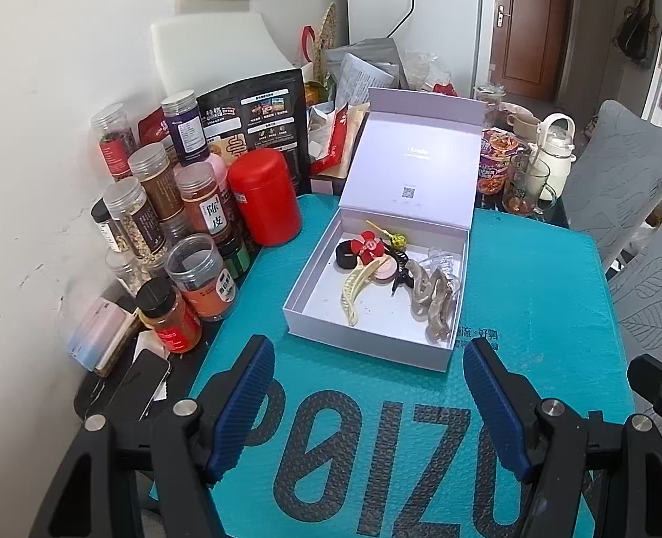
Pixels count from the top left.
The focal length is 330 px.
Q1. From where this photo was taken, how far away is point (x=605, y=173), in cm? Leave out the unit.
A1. 67.1

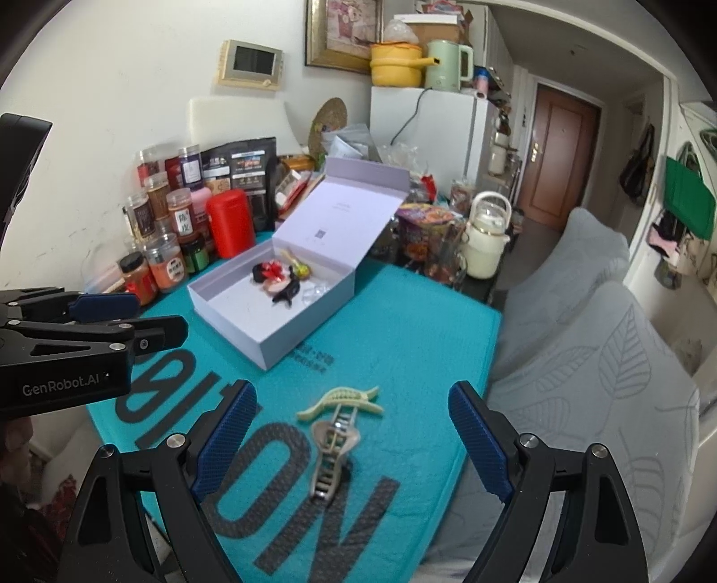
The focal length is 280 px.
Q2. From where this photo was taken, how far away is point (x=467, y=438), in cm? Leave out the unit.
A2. 8.9

